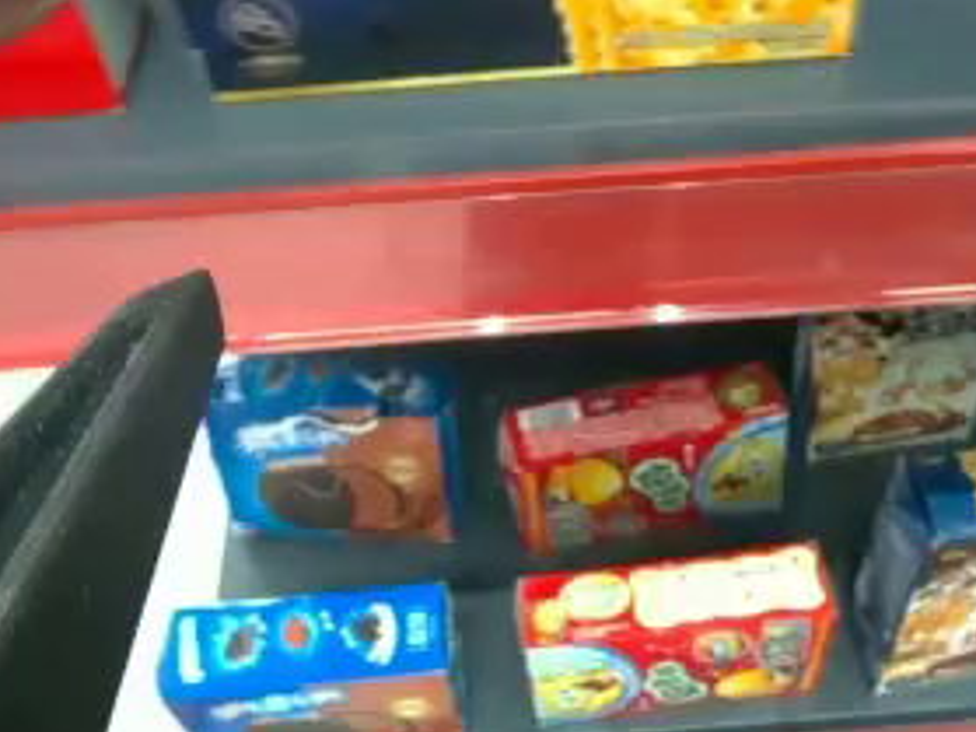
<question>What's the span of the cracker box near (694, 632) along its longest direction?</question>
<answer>Best guess, 15.6 cm.</answer>
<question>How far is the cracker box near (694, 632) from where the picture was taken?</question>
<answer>Roughly 57.9 cm.</answer>
